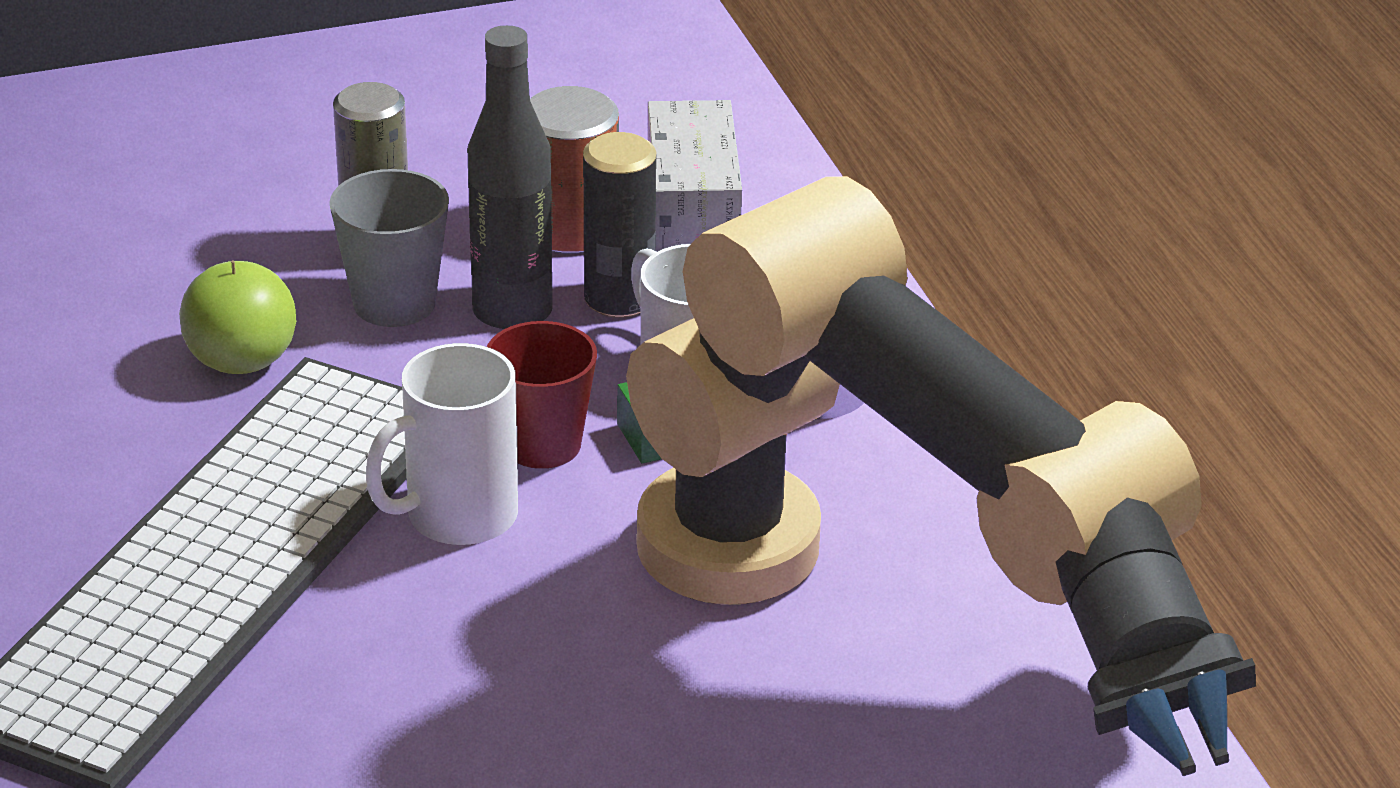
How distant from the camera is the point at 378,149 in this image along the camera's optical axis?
2.247 metres

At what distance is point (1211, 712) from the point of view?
1743mm

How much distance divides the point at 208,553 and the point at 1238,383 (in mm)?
1608

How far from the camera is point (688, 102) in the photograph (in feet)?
7.757

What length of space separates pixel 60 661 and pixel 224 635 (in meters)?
0.103

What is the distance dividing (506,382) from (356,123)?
0.306 meters

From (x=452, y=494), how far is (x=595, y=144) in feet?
1.052

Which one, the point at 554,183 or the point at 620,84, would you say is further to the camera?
the point at 620,84

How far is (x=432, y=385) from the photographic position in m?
2.045

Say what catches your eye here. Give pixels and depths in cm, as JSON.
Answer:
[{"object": "box", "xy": [693, 168], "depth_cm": 228.7}]

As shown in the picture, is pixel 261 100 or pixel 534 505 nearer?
pixel 534 505

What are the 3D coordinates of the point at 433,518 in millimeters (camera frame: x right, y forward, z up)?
(-178, 2036, -83)

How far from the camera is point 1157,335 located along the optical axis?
3394 mm

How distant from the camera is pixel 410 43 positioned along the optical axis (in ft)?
8.465

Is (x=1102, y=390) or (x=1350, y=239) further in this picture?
(x=1350, y=239)

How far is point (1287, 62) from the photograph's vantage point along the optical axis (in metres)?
3.885

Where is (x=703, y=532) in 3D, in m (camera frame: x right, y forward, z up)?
(0.002, 1.996, -0.091)

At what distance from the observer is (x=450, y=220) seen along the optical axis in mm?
2362
